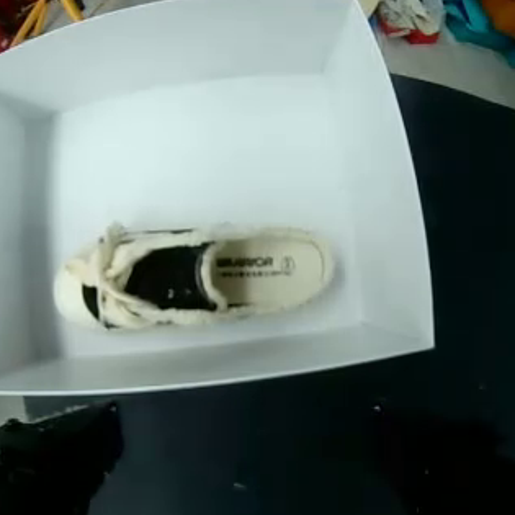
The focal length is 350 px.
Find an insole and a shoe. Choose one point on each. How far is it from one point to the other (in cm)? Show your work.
Insole: pixel (260, 270), depth ≈ 31.8 cm
Shoe: pixel (192, 277), depth ≈ 27.4 cm
Difference across the image ≈ 5.7 cm
Depth difference = 31.8 − 27.4 = 4.4 cm
Total distance = √(difference across the image² + depth difference²) = √(5.7² + 4.4²) = 7.2 cm
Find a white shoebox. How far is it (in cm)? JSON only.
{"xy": [231, 107], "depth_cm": 34.1}
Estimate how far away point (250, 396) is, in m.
0.344
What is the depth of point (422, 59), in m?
1.080
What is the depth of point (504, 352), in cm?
34.7
